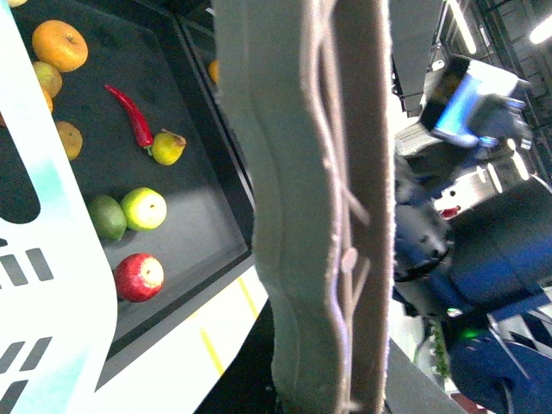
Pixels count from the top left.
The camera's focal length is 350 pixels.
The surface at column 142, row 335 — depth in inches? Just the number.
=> 21.1
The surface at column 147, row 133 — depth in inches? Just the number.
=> 28.3
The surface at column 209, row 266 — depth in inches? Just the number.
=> 30.6
